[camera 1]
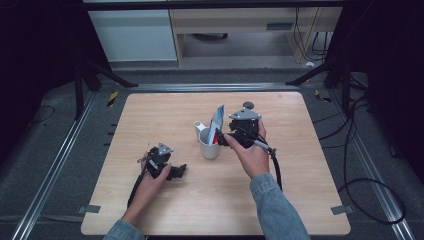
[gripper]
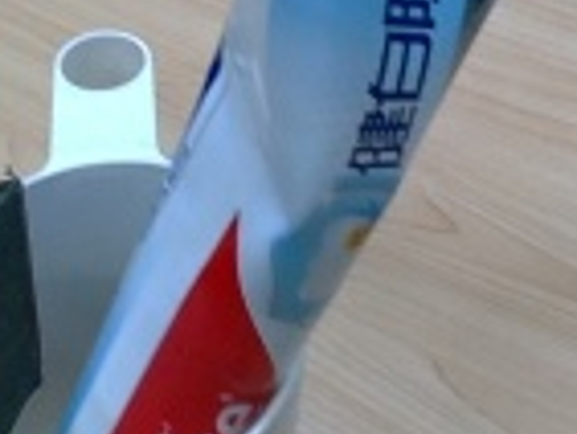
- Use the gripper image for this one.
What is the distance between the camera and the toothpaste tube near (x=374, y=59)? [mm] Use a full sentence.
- The toothpaste tube near (x=374, y=59) appears at a camera distance of 122 millimeters.
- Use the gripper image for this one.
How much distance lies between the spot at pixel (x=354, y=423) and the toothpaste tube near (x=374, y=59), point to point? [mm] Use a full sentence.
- A string stretched from the spot at pixel (x=354, y=423) to the toothpaste tube near (x=374, y=59) would measure 159 millimeters.
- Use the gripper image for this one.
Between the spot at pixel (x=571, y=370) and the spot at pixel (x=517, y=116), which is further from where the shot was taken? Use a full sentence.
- Of the spot at pixel (x=517, y=116) and the spot at pixel (x=571, y=370), the more remote from the camera is the spot at pixel (x=517, y=116).
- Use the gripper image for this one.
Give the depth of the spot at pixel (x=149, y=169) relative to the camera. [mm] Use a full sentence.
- The spot at pixel (x=149, y=169) is at a depth of 191 millimeters.
